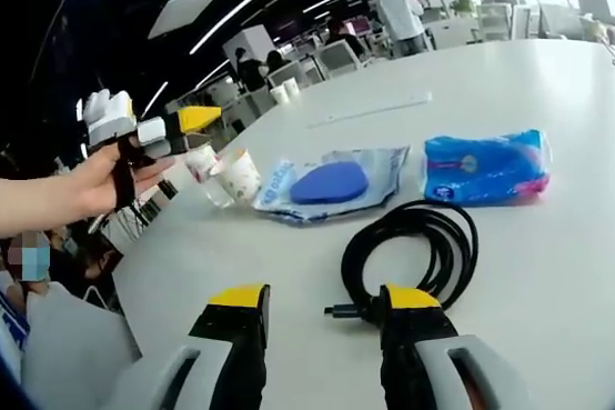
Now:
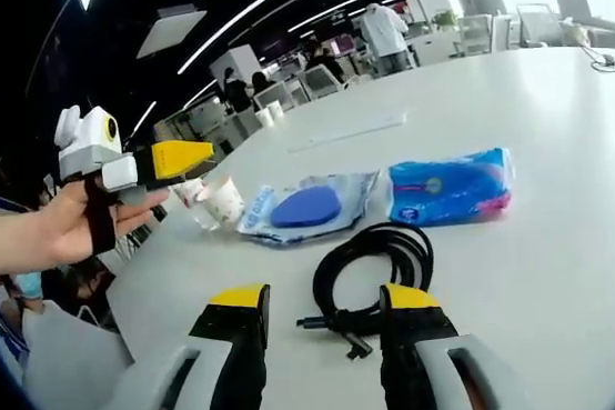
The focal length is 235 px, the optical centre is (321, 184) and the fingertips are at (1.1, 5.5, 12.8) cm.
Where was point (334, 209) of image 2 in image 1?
[361, 185]
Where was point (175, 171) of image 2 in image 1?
[199, 124]
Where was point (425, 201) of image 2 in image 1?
[460, 180]
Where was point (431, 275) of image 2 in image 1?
[476, 257]
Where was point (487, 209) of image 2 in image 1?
[526, 191]
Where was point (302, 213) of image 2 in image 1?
[325, 190]
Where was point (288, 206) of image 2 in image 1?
[309, 181]
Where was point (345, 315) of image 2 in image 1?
[379, 303]
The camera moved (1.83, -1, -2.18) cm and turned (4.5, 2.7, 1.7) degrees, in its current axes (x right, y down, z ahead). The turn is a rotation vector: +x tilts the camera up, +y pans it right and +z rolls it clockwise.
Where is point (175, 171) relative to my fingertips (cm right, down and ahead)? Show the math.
In image 1: (199, 124)
Lens distortion: too large to triangulate
Depth: about 14.9 cm
Right of the camera: about -10.7 cm
Down from the camera: about -0.9 cm
From the fingertips = (right, down, depth) - fingertips = (-10.7, -0.9, 14.9) - (1.1, 5.5, 12.8) = (-11.8, -6.4, 2.1) cm
Between the fingers? no
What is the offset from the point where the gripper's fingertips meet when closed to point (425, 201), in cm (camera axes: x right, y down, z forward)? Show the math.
In image 1: (460, 180)
Lens distortion: too large to triangulate
Depth: about 23.4 cm
Right of the camera: about 11.2 cm
Down from the camera: about 1.8 cm
From the fingertips = (right, down, depth) - fingertips = (11.2, 1.8, 23.4) - (1.1, 5.5, 12.8) = (10.1, -3.7, 10.6) cm
Between the fingers? no
